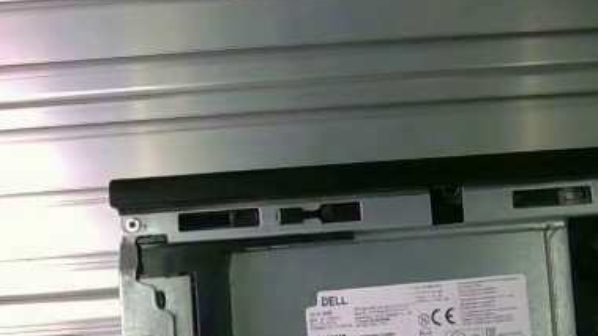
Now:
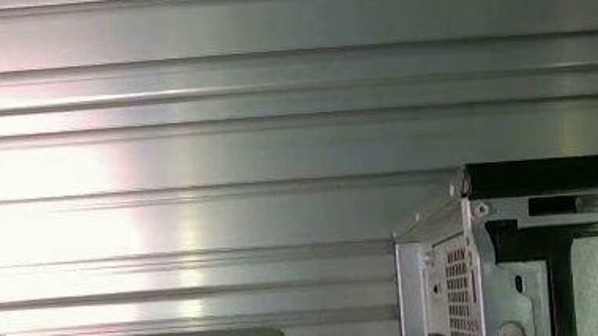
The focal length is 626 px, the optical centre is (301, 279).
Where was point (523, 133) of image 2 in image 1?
[326, 141]
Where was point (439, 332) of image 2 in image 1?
out of view
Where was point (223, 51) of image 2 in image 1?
[28, 59]
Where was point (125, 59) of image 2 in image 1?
out of view
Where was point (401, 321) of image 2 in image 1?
hidden
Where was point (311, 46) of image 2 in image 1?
[116, 54]
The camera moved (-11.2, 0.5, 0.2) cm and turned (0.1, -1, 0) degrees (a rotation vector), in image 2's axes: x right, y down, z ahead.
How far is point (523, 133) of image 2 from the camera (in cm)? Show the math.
Same point in image 1: (326, 141)
Lens distortion: small
Corrected for the turn = (326, 141) rotated by (-0.1, 1, 0) degrees = (337, 142)
Parallax in x = 337 - 523 = -186 px
Pixels from centre = 337 - 301 = 36 px
Depth = (focal length × move right - pixels from centre × move ahead) / parallax = (626 × (-11.2) - 36 × 0.2) / (-186) = (-7011.2 - 7.2) / (-186) = -7018.4 / (-186) = 37.7 cm
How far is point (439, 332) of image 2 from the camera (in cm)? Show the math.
Same point in image 1: out of view, so can't triangulate
Depth ≈ 33.0 cm
